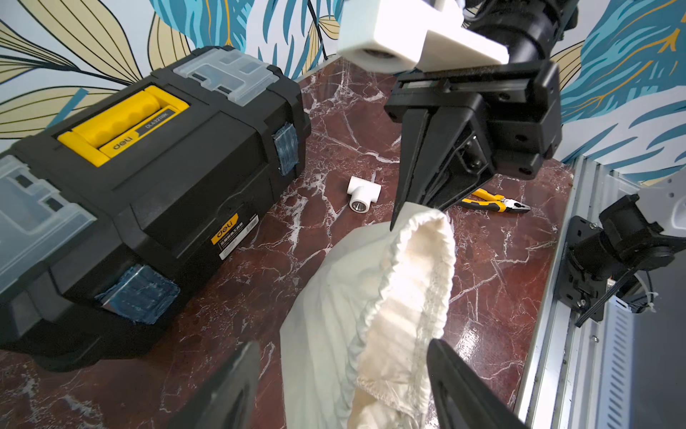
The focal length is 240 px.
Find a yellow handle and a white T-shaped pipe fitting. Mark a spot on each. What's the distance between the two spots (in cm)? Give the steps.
Yellow handle: at (118, 120), depth ~ 29.1 cm
White T-shaped pipe fitting: at (363, 193), depth ~ 44.9 cm
Difference in the image plane ~ 32.0 cm
Depth difference = 44.9 - 29.1 = 15.8 cm
Total distance = sqrt(difference in the image plane**2 + depth difference**2) = sqrt(32.0**2 + 15.8**2) = 35.7 cm
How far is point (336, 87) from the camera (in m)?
0.68
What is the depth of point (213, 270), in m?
0.37
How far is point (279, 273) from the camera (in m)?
0.39
